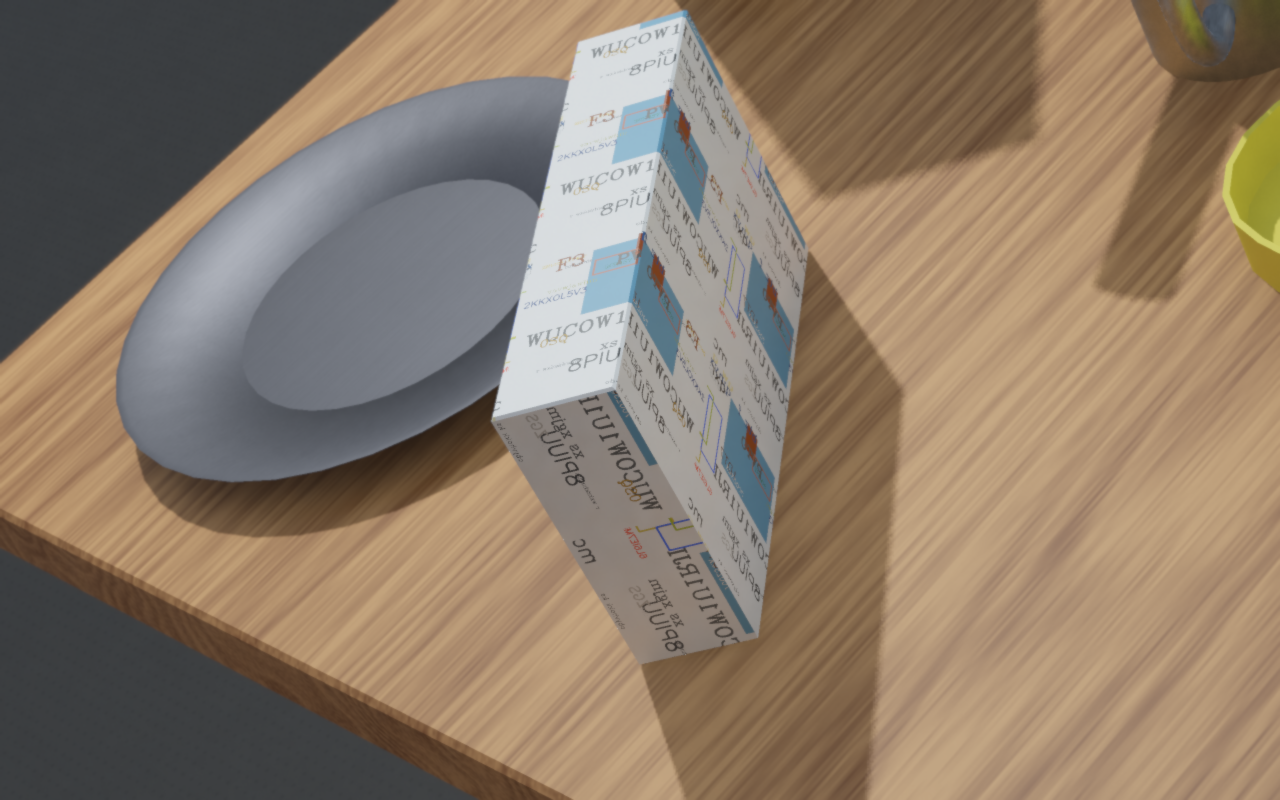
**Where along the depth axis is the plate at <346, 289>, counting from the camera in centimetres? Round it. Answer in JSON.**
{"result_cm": 113}

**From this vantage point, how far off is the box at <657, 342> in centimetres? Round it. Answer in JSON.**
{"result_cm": 89}

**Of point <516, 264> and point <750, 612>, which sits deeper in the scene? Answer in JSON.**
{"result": "point <516, 264>"}

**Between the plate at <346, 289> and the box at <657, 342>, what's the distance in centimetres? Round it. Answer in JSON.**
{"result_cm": 26}

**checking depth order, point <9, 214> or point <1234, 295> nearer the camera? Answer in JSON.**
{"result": "point <1234, 295>"}

